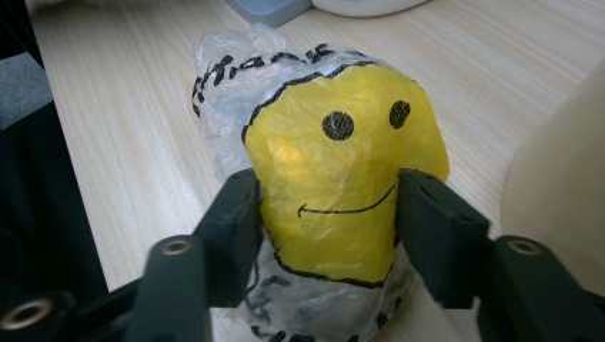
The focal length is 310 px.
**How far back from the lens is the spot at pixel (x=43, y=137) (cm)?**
25.1 centimeters

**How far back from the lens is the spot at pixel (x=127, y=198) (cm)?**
13.8 centimeters

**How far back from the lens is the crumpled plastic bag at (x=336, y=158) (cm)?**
7.4 centimeters

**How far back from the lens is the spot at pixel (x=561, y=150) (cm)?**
8.7 centimeters

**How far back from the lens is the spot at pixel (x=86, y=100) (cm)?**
17.0 centimeters

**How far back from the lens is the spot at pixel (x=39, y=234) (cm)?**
19.9 centimeters

